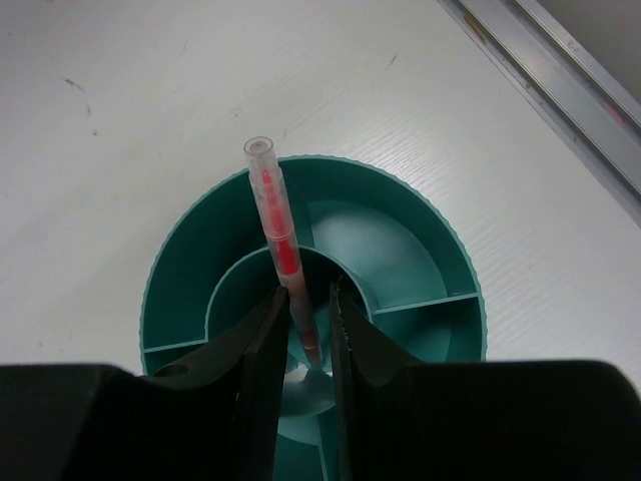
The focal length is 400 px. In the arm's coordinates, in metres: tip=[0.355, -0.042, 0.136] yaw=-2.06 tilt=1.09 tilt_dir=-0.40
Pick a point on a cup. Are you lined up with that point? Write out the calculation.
Cup: pixel (200, 241)
Spot straight below the gripper: (308, 294)
Offset right in the picture ≈ -0.060 m
Offset up in the picture ≈ 0.030 m
Picture right, in the arm's axes = (cos(yaw), sin(yaw)) = (cos(-2.06), sin(-2.06)) = (-0.470, -0.883)
Picture up, in the arm's axes = (-sin(yaw), cos(yaw)) = (0.883, -0.470)
Move = offset right · picture right + offset up · picture up = -0.060 · (-0.470, -0.883) + 0.030 · (0.883, -0.470) = (0.055, 0.039) m
Goal = tip + move = (0.355, -0.042) + (0.055, 0.039) = (0.410, -0.003) m
Length of the move = √(0.055² + 0.039²) = 0.067 m
Lined up (within 0.02 m)? 0.067 ≥ 0.02, so no
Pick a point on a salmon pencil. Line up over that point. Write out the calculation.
Salmon pencil: pixel (272, 200)
Spot straight below the gripper: (308, 294)
Offset right in the picture ≈ -0.002 m
Offset up in the picture ≈ 0.026 m
Picture right, in the arm's axes = (cos(yaw), sin(yaw)) = (cos(-2.06), sin(-2.06)) = (-0.470, -0.883)
Picture up, in the arm's axes = (-sin(yaw), cos(yaw)) = (0.883, -0.470)
Move = offset right · picture right + offset up · picture up = -0.002 · (-0.470, -0.883) + 0.026 · (0.883, -0.470) = (0.024, -0.010) m
Goal = tip + move = (0.355, -0.042) + (0.024, -0.010) = (0.379, -0.052) m
Length of the move = √(0.024² + (-0.010)²) = 0.026 m
Lined up before the move (within 0.02 m)? 0.026 ≥ 0.02, so no
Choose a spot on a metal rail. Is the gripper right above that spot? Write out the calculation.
Metal rail: pixel (561, 70)
Spot straight below the gripper: (308, 294)
Offset right in the picture ≈ 0.155 m
Offset up in the picture ≈ 0.162 m
Picture right, in the arm's axes = (cos(yaw), sin(yaw)) = (cos(-2.06), sin(-2.06)) = (-0.470, -0.883)
Picture up, in the arm's axes = (-sin(yaw), cos(yaw)) = (0.883, -0.470)
Move = offset right · picture right + offset up · picture up = 0.155 · (-0.470, -0.883) + 0.162 · (0.883, -0.470) = (0.070, -0.213) m
Goal = tip + move = (0.355, -0.042) + (0.070, -0.213) = (0.425, -0.255) m
Length of the move = √(0.070² + (-0.213)²) = 0.224 m
Lined up (within 0.02 m)? 0.224 ≥ 0.02, so no
